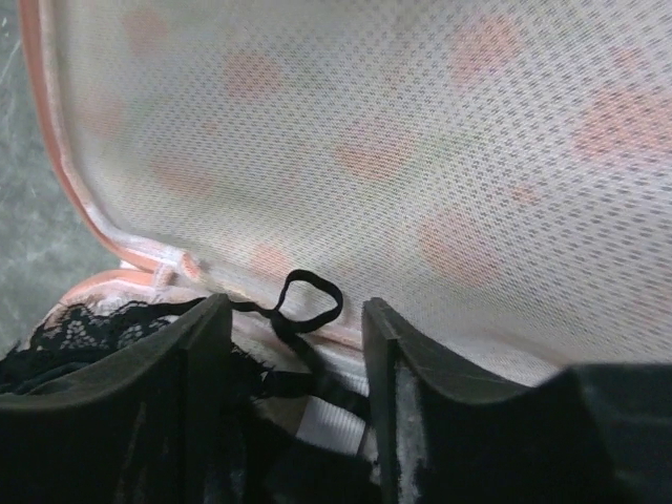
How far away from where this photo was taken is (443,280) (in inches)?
5.64

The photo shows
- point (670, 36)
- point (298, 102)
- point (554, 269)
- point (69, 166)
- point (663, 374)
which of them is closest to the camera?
point (663, 374)

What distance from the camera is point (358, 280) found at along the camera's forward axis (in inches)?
6.50

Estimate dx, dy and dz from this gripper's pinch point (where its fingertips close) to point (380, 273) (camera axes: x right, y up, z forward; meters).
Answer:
(0.028, 0.011, 0.010)

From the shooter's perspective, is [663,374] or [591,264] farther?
[591,264]

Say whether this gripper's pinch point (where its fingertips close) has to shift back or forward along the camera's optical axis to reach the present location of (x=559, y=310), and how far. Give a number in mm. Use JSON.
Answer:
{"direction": "back", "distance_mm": 25}

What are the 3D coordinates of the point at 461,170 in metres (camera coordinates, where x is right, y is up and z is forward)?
(0.035, 0.023, 0.130)

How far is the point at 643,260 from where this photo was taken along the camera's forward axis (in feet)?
0.350

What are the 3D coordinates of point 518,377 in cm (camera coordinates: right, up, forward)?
(5.6, -3.9, 14.3)

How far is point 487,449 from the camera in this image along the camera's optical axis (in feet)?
0.165

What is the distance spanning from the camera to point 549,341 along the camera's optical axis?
131 mm

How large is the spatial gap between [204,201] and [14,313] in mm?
177

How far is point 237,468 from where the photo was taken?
14.0 centimetres

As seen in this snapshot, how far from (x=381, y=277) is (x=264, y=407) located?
60mm

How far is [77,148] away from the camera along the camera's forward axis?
0.637 ft

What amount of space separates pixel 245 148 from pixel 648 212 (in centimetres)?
12.7

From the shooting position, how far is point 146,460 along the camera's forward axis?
0.234 ft

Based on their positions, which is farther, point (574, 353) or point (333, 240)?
point (333, 240)

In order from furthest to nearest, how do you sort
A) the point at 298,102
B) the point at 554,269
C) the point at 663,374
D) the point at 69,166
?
the point at 69,166 > the point at 298,102 > the point at 554,269 > the point at 663,374

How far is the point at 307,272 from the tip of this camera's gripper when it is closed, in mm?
27

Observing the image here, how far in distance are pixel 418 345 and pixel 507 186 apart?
2.05 inches

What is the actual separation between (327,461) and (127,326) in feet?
0.273

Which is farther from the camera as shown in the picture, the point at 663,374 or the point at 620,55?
the point at 620,55

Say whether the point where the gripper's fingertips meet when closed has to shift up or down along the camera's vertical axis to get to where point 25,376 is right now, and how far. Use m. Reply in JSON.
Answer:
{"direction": "down", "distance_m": 0.032}

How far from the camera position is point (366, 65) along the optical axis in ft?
0.455

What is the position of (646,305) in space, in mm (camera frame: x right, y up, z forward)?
(73, -13, 111)
